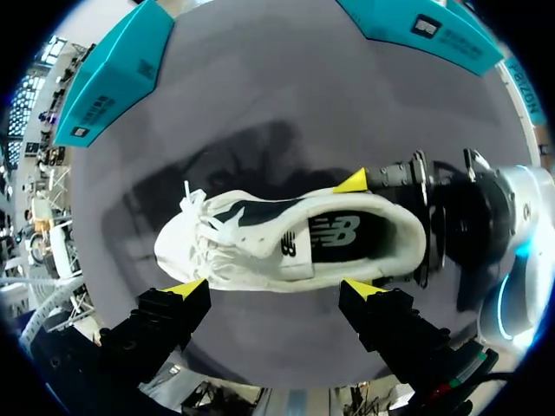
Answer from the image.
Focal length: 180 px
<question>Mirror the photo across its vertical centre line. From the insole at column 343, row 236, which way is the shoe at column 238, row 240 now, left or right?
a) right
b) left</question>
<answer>a</answer>
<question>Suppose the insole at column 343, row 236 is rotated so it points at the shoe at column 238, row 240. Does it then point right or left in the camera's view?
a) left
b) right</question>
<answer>a</answer>
